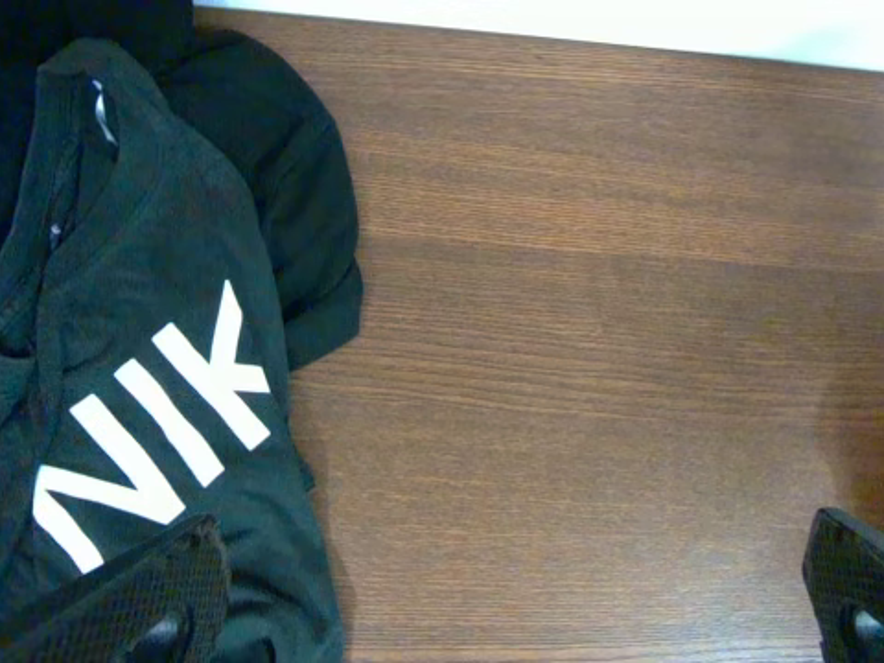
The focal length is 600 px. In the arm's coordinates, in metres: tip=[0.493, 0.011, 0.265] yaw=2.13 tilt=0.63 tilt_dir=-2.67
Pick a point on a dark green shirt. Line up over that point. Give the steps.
Dark green shirt: pixel (96, 369)
Going straight down, the gripper lands at: (488, 463)
Offset right in the picture ≈ -0.222 m
Offset up in the picture ≈ 0.051 m
Picture right, in the arm's axes = (cos(yaw), sin(yaw)) = (cos(2.13), sin(2.13)) = (-0.531, 0.848)
Picture up, in the arm's axes = (-sin(yaw), cos(yaw)) = (-0.848, -0.531)
Move = offset right × picture right + offset up × picture up = -0.222 × (-0.531, 0.848) + 0.051 × (-0.848, -0.531) = (0.075, -0.215) m
Target = tip + move = (0.493, 0.011) + (0.075, -0.215) = (0.568, -0.204) m
Distance to move = √(0.075² + (-0.215)²) = 0.228 m
Lined up already (within 0.02 m)? 0.228 ≥ 0.02, so no
